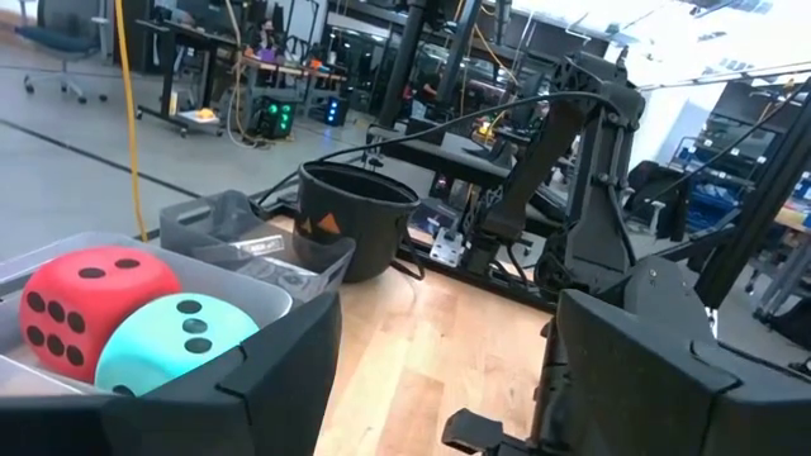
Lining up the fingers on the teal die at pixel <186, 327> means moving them 16.5 cm to the left and 10.4 cm down.
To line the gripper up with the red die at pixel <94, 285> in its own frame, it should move 23.9 cm to the left and 8.1 cm down.
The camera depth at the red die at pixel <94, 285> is 29.4 cm.
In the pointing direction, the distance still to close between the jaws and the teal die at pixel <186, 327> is 14.7 cm.
